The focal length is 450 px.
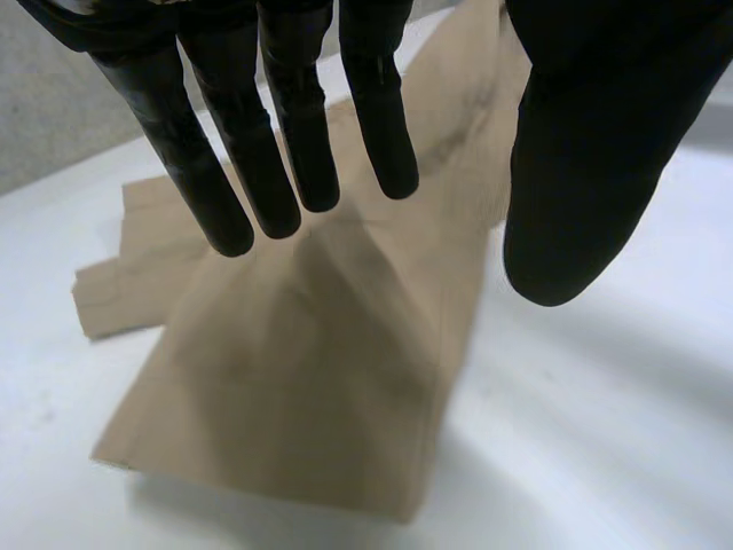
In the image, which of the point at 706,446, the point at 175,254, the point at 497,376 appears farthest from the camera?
the point at 175,254

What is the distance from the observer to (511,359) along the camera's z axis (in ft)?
0.74

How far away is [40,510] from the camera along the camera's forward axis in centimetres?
22.1

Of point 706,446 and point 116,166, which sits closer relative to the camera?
point 706,446

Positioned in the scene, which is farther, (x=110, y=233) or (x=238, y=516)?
(x=110, y=233)

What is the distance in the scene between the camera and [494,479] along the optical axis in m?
0.18

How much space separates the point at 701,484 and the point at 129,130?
85.0 cm

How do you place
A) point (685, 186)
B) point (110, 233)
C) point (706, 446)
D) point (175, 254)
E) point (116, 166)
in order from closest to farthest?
point (706, 446) < point (685, 186) < point (175, 254) < point (110, 233) < point (116, 166)

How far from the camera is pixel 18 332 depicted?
0.35 m

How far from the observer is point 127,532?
0.20 m

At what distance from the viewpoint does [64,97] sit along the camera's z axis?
68.4 cm

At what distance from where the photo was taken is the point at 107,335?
321 millimetres

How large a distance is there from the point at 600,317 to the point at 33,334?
396 millimetres

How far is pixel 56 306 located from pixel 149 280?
0.09 meters

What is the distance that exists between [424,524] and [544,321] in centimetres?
12.0

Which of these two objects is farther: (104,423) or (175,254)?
(175,254)

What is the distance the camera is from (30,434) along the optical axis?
10.29 inches

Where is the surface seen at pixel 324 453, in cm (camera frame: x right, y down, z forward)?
(-1.9, 7.8, 20.0)

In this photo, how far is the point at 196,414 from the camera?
0.23m

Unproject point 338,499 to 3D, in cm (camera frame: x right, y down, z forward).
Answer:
(-1.2, 9.1, 18.6)

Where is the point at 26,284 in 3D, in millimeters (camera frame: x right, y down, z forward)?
(-317, 5, 415)

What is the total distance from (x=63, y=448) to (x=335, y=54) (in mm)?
848
